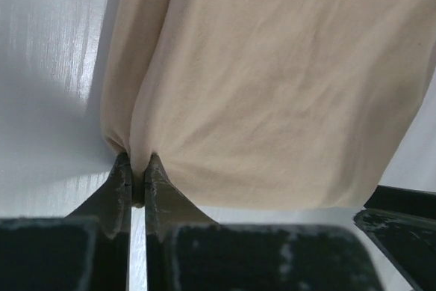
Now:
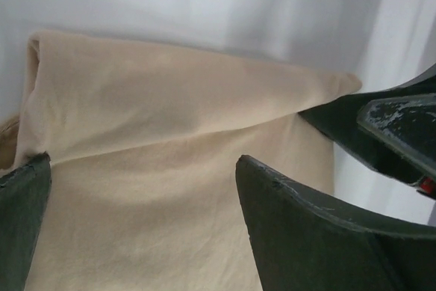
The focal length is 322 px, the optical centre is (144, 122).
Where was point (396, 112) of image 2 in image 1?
out of view
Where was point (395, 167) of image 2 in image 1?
out of view
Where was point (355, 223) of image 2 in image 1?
on the gripper
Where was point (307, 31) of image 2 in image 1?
out of view
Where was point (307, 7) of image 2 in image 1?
out of view
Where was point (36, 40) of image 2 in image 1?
out of view
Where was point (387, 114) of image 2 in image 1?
out of view
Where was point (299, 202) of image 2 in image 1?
on the gripper
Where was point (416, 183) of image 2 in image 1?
out of view
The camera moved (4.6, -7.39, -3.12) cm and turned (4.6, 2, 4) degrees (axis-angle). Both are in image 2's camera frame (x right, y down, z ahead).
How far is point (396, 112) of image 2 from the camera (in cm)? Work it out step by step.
In image 1: out of view, so can't triangulate
Depth by eye ~ 15.7 cm
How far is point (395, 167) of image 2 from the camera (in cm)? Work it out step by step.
In image 1: out of view, so can't triangulate
Depth by eye ~ 23.8 cm
